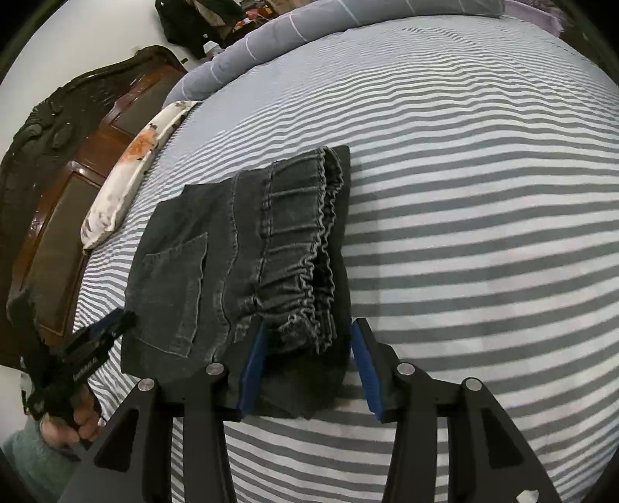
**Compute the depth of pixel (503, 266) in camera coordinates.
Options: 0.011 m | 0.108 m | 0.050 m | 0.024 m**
0.108 m

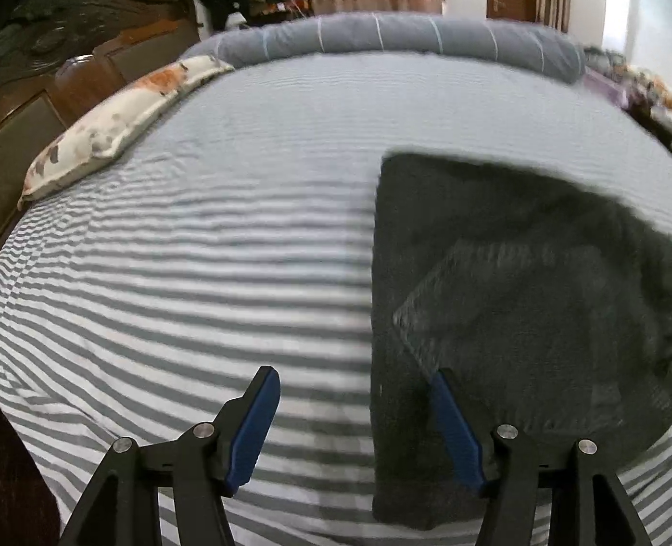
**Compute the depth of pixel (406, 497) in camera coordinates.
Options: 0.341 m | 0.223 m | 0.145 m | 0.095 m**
0.095 m

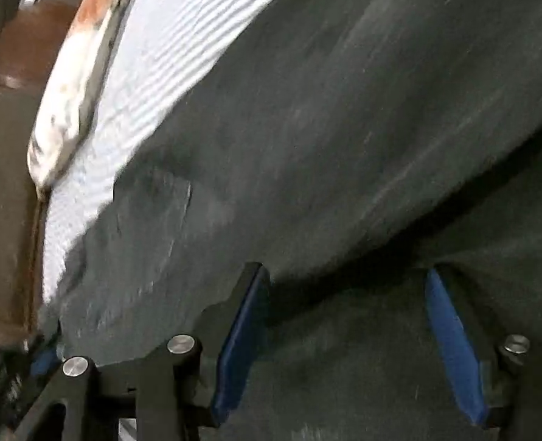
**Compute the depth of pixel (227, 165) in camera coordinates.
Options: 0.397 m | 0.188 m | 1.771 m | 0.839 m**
0.188 m

